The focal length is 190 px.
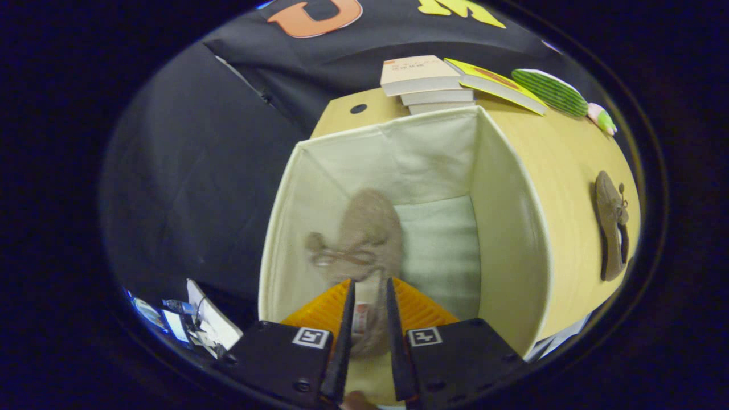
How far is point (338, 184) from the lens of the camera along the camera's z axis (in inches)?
9.79

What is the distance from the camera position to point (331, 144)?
0.18 m

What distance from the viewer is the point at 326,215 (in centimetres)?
21.8

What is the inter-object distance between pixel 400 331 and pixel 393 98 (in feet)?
1.97

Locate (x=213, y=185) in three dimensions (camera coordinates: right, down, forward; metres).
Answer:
(-0.582, -0.114, 0.500)

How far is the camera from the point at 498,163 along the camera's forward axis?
126 millimetres

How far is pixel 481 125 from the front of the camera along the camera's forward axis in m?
0.14

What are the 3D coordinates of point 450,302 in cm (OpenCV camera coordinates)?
(11.2, 14.6, 21.9)

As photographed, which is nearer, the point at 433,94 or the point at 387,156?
the point at 387,156

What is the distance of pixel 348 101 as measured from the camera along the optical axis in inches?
21.37

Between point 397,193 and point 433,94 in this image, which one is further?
point 433,94

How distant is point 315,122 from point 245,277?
0.88 meters

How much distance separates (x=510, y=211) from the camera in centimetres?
11.6

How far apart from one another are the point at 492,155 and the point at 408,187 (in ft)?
0.45

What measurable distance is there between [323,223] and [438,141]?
164 mm

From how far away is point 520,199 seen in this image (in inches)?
3.75

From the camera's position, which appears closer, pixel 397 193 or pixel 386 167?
pixel 386 167
